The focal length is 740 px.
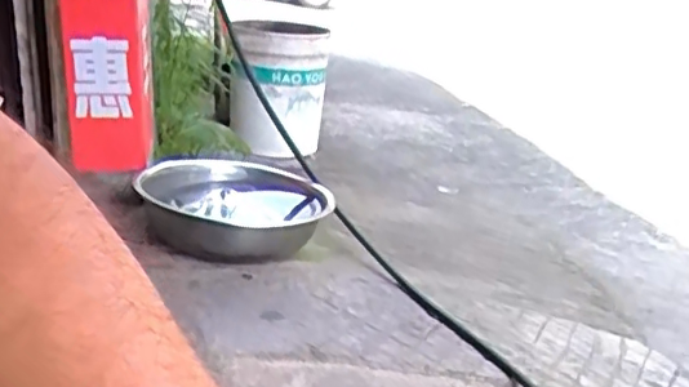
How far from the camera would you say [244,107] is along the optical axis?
206.4cm

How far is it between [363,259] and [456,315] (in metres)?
0.200

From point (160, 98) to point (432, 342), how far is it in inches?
39.34

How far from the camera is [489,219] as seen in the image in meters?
1.777

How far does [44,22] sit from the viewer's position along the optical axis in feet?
4.345

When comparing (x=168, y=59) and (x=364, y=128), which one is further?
(x=364, y=128)

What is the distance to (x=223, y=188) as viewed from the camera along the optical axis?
1.436m

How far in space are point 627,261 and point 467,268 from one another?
578 mm

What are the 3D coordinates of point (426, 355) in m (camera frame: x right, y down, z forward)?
(0.119, 0.235, 1.069)

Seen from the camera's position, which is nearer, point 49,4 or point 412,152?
point 49,4

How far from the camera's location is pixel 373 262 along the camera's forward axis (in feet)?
4.366

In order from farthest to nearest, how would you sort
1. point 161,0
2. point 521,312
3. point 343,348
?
point 161,0 > point 521,312 > point 343,348

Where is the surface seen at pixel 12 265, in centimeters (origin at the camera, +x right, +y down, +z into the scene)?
(-9.2, 2.0, 20.3)

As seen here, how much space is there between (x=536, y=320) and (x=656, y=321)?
1.260 ft

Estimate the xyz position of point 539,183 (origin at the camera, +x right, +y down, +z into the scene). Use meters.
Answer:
(0.575, -0.028, 2.168)

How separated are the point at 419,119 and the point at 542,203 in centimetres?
78.8

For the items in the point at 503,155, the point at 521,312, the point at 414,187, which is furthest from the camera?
the point at 503,155

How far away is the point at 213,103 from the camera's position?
221.4 cm

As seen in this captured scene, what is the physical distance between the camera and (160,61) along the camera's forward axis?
74.37 inches

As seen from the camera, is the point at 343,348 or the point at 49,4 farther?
the point at 49,4

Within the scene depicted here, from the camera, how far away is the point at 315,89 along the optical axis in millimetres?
2113

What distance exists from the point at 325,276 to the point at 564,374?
420 mm

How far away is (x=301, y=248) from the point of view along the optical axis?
1.379 metres
